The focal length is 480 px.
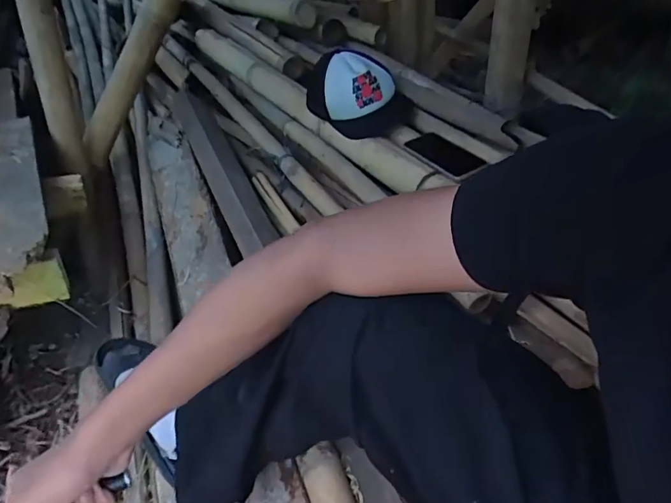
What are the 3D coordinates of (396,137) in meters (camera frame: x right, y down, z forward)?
(0.122, -0.229, 0.962)

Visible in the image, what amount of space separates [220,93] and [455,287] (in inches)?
46.04

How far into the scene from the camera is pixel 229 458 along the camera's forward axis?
49.9 cm

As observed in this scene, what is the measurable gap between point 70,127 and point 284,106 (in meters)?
0.480

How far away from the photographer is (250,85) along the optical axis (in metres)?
1.324

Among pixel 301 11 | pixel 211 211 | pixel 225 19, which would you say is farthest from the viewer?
pixel 225 19

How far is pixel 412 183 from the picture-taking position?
894 millimetres

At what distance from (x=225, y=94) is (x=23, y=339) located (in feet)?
2.548

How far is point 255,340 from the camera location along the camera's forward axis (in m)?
0.397

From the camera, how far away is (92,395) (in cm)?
91.2

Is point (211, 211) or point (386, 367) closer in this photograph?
point (386, 367)

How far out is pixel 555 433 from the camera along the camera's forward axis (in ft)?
1.138

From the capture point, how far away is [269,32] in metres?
1.390

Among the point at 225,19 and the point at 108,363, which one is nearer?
the point at 108,363

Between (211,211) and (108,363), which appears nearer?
(108,363)

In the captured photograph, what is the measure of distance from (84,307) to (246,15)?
95.1cm

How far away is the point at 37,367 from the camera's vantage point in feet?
3.451

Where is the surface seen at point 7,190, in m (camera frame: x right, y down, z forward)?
(-0.529, -0.099, 0.776)

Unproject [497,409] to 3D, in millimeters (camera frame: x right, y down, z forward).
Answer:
(118, 114, 349)

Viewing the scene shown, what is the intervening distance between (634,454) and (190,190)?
94.4 cm

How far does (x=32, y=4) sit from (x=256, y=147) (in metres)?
0.518

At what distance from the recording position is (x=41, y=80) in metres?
0.998

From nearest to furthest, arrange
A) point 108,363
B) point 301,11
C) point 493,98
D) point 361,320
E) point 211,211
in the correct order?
1. point 361,320
2. point 108,363
3. point 211,211
4. point 493,98
5. point 301,11
